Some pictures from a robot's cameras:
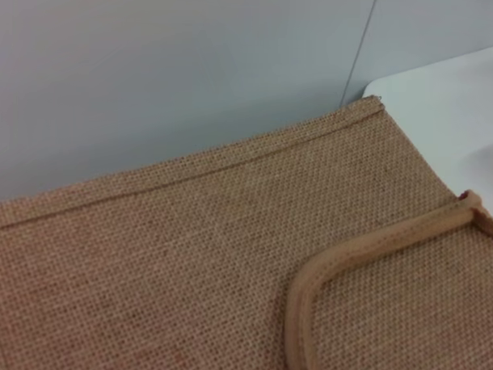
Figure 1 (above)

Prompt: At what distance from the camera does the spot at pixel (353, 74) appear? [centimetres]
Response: ~41.4 centimetres

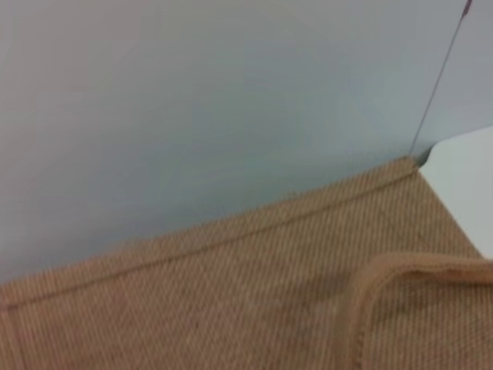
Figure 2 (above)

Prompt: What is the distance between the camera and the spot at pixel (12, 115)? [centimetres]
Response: ~23.2 centimetres

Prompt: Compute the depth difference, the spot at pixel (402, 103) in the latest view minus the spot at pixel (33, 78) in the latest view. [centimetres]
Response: ~15.5 centimetres

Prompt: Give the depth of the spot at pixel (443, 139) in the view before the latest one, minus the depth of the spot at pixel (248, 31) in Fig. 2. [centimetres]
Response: 11.7 centimetres

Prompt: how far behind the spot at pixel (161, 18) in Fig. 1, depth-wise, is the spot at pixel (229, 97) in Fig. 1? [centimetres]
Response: ~7.0 centimetres

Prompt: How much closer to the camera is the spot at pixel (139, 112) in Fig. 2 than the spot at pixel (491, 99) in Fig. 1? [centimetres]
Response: 18.2 centimetres

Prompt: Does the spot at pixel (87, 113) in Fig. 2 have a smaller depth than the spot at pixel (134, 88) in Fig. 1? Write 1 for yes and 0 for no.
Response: 1

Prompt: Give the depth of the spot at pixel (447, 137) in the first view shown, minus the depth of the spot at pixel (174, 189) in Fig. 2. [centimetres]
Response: 7.9 centimetres

